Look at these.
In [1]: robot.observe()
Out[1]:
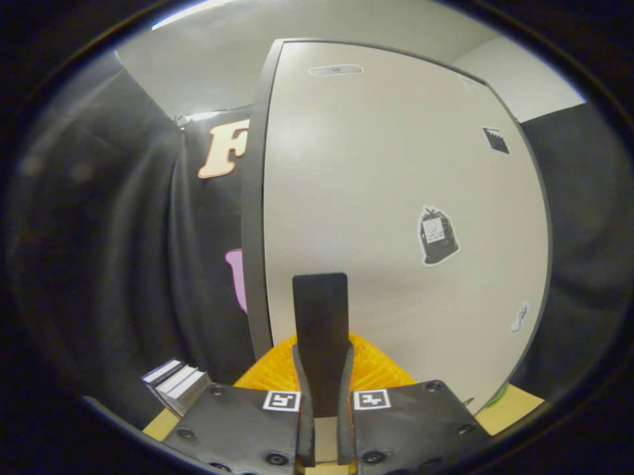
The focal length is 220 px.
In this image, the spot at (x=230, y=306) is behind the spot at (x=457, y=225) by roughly 0.44 m.
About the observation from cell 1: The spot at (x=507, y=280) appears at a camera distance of 0.15 m.
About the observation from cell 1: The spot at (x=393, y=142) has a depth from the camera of 0.16 m.
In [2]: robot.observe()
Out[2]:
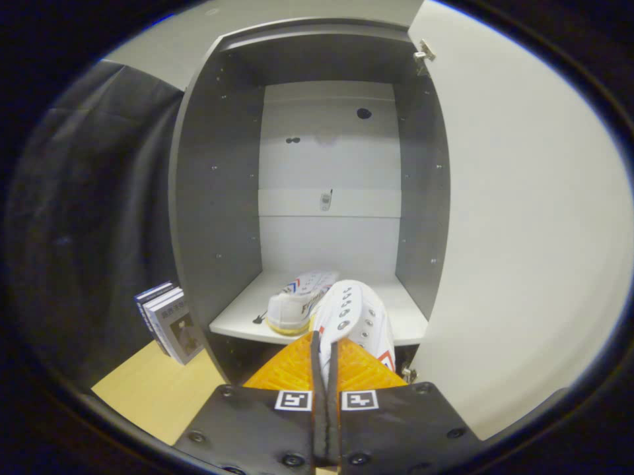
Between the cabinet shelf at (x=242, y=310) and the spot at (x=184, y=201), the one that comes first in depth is the spot at (x=184, y=201).
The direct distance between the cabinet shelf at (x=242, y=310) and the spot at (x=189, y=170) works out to 0.27 m.
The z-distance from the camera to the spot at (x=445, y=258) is 0.25 m.
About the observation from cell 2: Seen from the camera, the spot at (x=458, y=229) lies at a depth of 0.21 m.
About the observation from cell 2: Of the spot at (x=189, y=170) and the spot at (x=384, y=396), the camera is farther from the spot at (x=189, y=170).
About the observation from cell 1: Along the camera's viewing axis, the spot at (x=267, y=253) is 0.15 m out.
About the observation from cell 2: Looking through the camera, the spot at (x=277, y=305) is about 0.27 m away.
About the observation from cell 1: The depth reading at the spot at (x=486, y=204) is 0.16 m.
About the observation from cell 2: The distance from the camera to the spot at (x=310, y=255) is 0.54 m.
